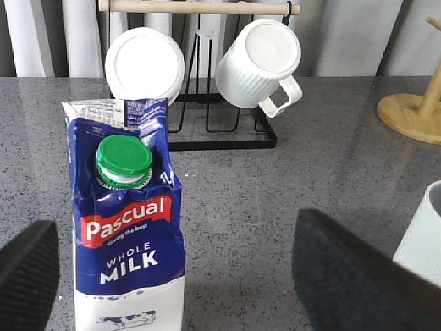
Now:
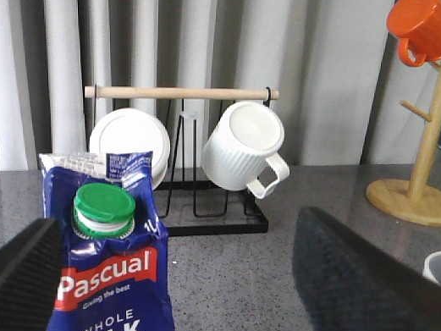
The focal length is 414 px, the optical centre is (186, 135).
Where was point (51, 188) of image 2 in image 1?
[75, 141]
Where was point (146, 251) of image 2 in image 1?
[162, 198]
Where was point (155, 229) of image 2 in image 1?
[170, 181]
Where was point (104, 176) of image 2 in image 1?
[123, 124]
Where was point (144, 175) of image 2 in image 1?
[160, 126]
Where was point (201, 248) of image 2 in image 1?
[212, 162]
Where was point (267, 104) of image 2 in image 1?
[287, 19]
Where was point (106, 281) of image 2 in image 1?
[127, 222]
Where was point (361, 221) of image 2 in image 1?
[368, 137]
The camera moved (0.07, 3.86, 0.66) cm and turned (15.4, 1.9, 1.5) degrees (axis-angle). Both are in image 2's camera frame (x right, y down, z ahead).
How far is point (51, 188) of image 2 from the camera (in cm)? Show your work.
Same point in image 1: (75, 141)
Lens distortion: small
Corrected for the turn = (75, 141) rotated by (-15.4, -1.9, -1.5) degrees = (57, 259)
Disparity in y = 259 − 188 = 71 px
Pixels from centre = 259 − 135 = 124 px
Depth = (focal length × move down − pixels from centre × move ahead) / disparity = (414 × 3.86 − 124 × 0.66) / 71 = (1598.04 − 81.84) / 71 = 1516.2 / 71 = 21.4 cm
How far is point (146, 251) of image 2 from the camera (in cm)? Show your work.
Same point in image 1: (162, 198)
Lens distortion: small
Corrected for the turn = (162, 198) rotated by (-15.4, -1.9, -1.5) degrees = (149, 321)
Disparity in y = 321 − 251 = 70 px
Pixels from centre = 321 − 135 = 186 px
Depth = (focal length × move down − pixels from centre × move ahead) / disparity = (414 × 3.86 − 186 × 0.66) / 70 = (1598.04 − 122.76) / 70 = 1475.28 / 70 = 21.1 cm
